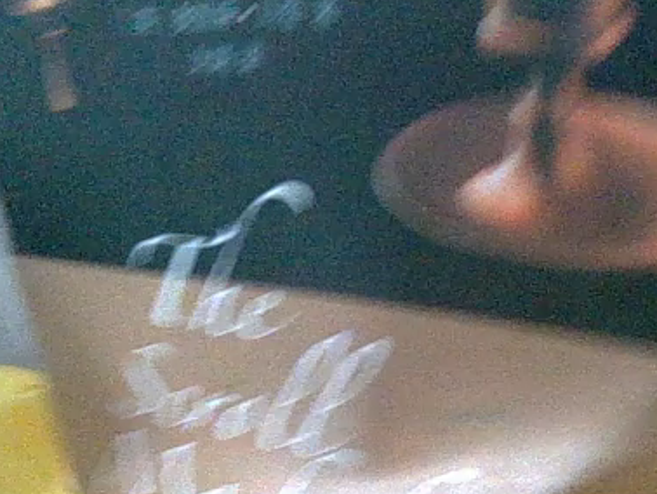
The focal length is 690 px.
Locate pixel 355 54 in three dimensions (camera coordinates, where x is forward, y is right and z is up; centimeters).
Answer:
(7.8, 0.3, 2.1)

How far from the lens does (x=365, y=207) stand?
83 millimetres

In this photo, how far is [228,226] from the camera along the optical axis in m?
0.095

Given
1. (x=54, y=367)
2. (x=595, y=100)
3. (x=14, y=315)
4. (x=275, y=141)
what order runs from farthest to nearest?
1. (x=14, y=315)
2. (x=54, y=367)
3. (x=275, y=141)
4. (x=595, y=100)

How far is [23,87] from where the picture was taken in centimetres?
10.9

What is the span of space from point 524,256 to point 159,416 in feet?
0.228

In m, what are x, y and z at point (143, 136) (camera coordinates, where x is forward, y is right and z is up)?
(0.098, -0.025, 0.015)

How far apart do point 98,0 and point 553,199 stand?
0.213 ft

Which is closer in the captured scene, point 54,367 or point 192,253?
point 192,253

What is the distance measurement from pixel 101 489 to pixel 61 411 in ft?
0.055

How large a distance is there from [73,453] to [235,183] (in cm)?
7.1

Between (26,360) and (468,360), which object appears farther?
(26,360)

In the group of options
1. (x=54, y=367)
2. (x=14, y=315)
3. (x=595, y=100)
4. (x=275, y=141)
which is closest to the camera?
(x=595, y=100)

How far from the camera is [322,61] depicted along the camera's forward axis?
0.080 m

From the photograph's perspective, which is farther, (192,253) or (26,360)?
(26,360)

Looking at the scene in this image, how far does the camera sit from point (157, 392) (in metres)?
0.113

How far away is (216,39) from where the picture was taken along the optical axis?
8.7 centimetres

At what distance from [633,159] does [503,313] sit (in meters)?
0.022

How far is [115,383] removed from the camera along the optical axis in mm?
118

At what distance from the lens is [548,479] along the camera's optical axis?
0.081 m

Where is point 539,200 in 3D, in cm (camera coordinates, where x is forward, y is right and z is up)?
(7.1, 2.2, 0.5)

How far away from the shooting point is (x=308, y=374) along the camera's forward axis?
9.5 centimetres
